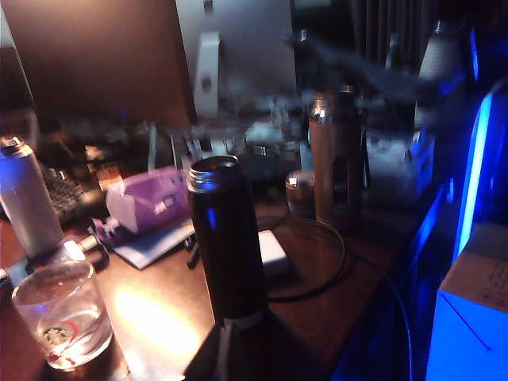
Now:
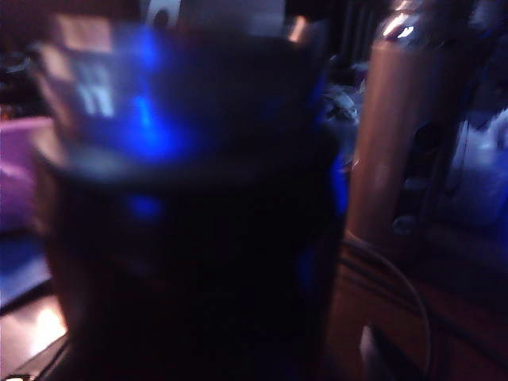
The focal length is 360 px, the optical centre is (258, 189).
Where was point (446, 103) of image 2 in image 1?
[344, 147]
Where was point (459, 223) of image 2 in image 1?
[392, 207]
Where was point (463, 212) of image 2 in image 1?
[392, 201]
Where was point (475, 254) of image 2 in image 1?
[392, 223]
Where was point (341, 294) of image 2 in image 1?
[308, 247]
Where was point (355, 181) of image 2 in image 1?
[315, 188]
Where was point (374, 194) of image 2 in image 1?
[323, 194]
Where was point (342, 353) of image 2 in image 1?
[301, 269]
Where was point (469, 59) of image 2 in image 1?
[352, 126]
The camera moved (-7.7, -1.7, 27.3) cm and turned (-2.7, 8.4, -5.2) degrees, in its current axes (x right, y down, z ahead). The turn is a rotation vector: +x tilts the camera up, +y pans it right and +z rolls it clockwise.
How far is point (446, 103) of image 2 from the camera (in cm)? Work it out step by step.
Match in image 1: (344, 147)
Lens distortion: small
Corrected for the turn = (344, 147) rotated by (2.7, -8.4, 5.2) degrees = (294, 136)
Disparity in x = 294 - 446 = -152 px
Pixels from centre = 294 - 258 = 36 px
Depth = (focal length * move right - pixels from centre * move ahead) / disparity = (360 * (-7.7) - 36 * 27.3) / (-152) = (-2772 - 982.8) / (-152) = -3754.8 / (-152) = 24.7 cm
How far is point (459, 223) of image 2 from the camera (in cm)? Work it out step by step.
Match in image 1: (392, 207)
Lens distortion: small
Corrected for the turn = (392, 207) rotated by (2.7, -8.4, 5.2) degrees = (333, 199)
Disparity in x = 333 - 459 = -126 px
Pixels from centre = 333 - 258 = 75 px
Depth = (focal length * move right - pixels from centre * move ahead) / disparity = (360 * (-7.7) - 75 * 27.3) / (-126) = (-2772 - 2047.5) / (-126) = -4819.5 / (-126) = 38.2 cm
